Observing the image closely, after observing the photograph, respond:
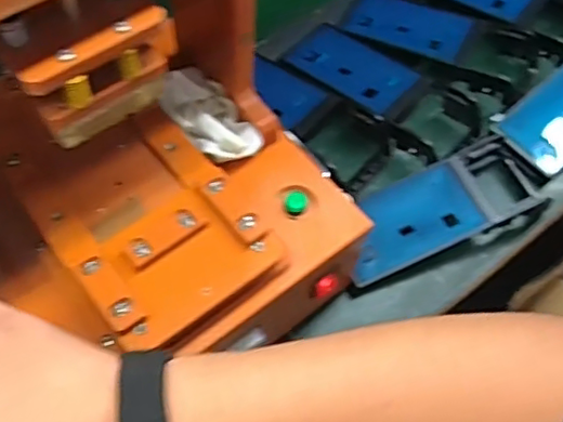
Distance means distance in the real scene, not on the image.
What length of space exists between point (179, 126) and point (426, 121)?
326 mm

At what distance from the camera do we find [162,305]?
1.316 feet

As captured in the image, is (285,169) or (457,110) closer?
(285,169)

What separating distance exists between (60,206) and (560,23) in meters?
0.591

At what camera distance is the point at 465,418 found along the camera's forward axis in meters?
0.295

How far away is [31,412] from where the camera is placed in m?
0.286

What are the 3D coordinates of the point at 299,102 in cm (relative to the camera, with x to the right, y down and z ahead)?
(1.8, -10.9, 65.7)

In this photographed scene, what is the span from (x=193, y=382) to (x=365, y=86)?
1.437 feet

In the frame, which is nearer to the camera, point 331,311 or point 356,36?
point 331,311

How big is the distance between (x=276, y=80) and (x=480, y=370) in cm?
44.2

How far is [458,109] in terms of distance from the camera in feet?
2.262

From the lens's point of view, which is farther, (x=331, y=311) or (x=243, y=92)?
(x=331, y=311)

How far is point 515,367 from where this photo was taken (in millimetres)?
297

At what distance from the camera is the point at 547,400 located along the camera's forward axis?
28.9cm

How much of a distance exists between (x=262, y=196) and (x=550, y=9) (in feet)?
1.510

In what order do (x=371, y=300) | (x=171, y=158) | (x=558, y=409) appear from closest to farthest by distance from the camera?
(x=558, y=409)
(x=171, y=158)
(x=371, y=300)

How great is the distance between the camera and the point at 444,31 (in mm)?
722

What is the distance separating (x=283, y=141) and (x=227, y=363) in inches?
9.24

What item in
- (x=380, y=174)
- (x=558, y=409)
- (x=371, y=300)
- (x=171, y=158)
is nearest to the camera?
(x=558, y=409)

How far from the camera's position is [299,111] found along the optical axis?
648 mm

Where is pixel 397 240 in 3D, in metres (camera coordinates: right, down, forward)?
(0.106, 0.027, 0.598)

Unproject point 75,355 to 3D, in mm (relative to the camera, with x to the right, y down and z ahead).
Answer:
(-97, 68, 303)

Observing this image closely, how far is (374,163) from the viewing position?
0.655 meters
